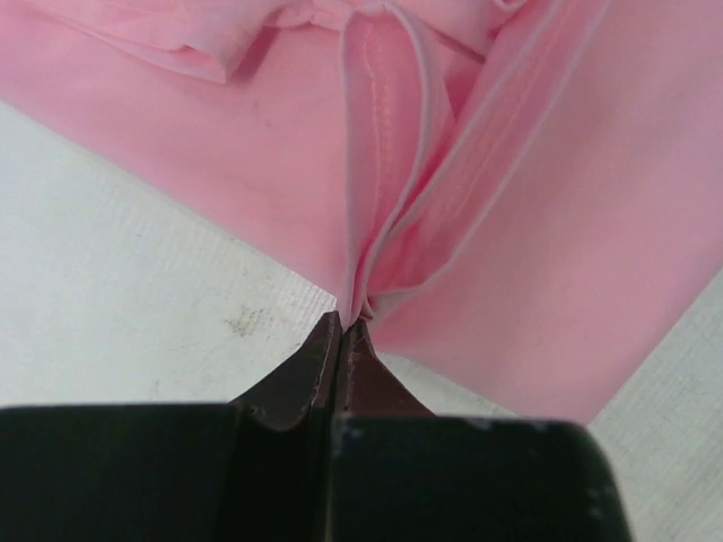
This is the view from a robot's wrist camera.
**closest to cam between the surface at (406, 425) and the surface at (150, 216)?**
surface at (406, 425)

**Is the distance from the camera to the surface at (132, 220) greater than the distance to the surface at (390, 148)?**
yes

**How far apart, point to point, are the surface at (568, 308) and the surface at (390, 148)? In m, please.**
0.104

**Which is more close to camera, the surface at (172, 154) or the surface at (410, 505)?**
surface at (410, 505)

**How far is the surface at (568, 308) from me, looking through this camera? In m, please.**
0.189

**Find the real distance, not the image one, between the surface at (406, 425) and the surface at (172, 154). In m, please.**
0.198

